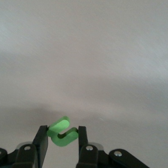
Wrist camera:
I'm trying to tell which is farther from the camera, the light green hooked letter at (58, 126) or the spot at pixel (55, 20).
spot at pixel (55, 20)

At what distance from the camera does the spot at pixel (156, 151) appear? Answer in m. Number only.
0.227

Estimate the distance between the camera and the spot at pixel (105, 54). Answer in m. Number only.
0.204

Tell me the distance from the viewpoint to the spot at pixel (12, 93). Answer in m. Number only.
0.203

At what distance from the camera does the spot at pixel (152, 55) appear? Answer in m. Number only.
0.209

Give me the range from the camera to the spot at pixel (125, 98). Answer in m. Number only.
0.213

